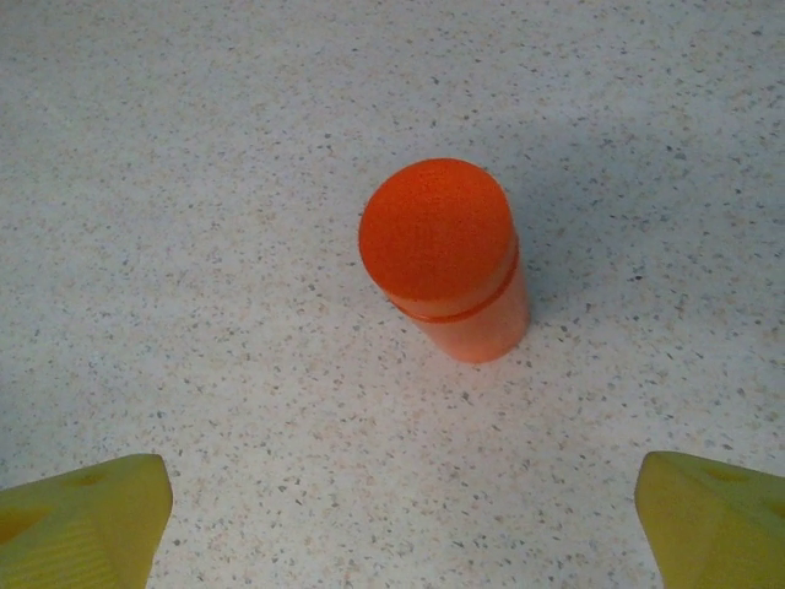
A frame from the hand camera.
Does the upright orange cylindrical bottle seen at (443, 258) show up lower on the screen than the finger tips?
No.
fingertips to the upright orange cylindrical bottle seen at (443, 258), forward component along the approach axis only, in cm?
Around 7.1cm forward.
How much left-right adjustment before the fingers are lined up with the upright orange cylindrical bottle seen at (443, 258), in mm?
My estimate is 13mm right.
